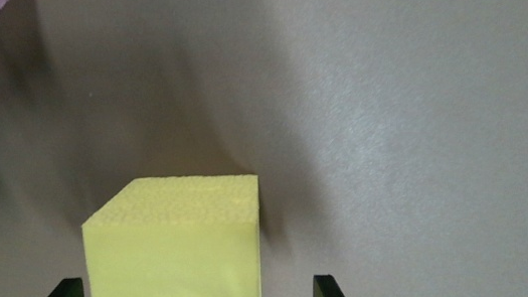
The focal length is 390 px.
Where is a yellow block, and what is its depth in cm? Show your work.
Position in the image: (173, 244)
Edge pixels: (90, 281), (259, 277)
Size in pixels = sqrt((259 - 90)**2 + (281 - 277)**2) = 169 px
Physical size ~ 5.7 cm
Distance = focal length * physical size / size in pixels = 390 * 5.7 / 169 = 13.2 cm
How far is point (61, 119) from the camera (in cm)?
18.3
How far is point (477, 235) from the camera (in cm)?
17.6
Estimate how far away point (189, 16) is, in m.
0.170
